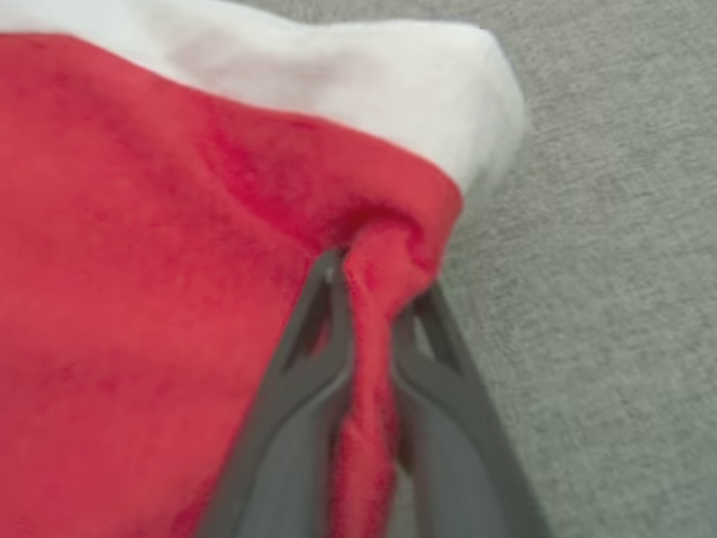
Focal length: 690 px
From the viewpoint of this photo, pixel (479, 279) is 13.0 centimeters away.
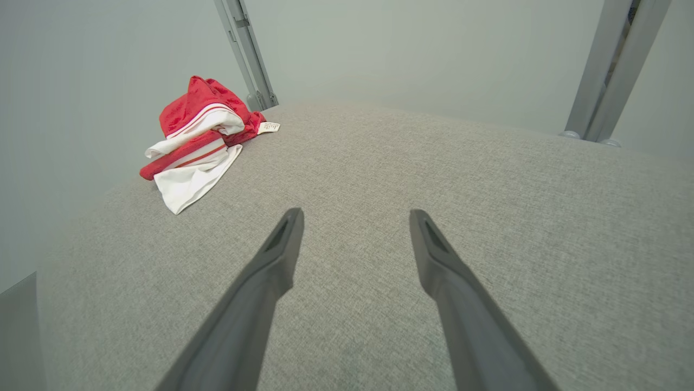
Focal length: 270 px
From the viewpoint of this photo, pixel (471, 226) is 19.5 centimeters away.
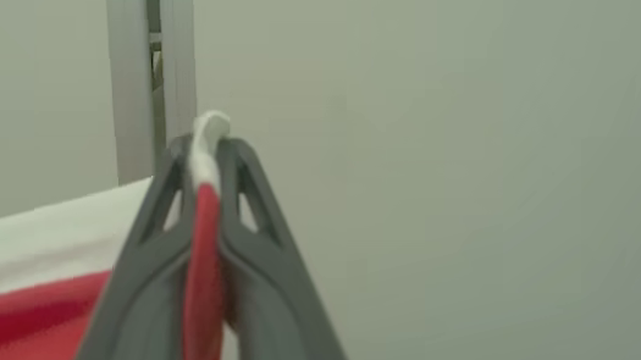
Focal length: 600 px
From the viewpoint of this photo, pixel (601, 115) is 57.0 centimeters away.
